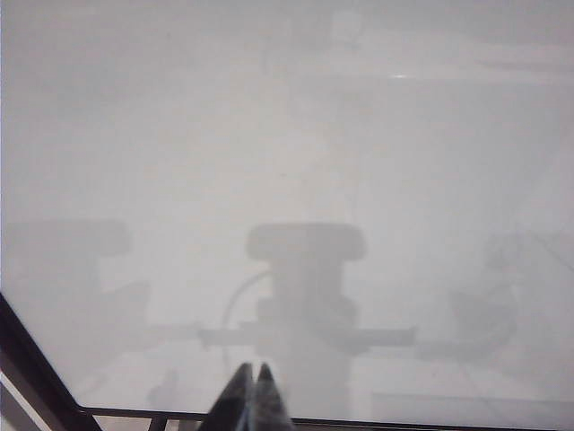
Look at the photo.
From this vantage point, how far off is the whiteboard @ [287, 180]? A rough figure will do. Answer in a sentence.
The whiteboard @ [287, 180] sits about 247 millimeters away.
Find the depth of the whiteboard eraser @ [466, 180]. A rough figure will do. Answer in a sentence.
There isn't a whiteboard eraser in this view.
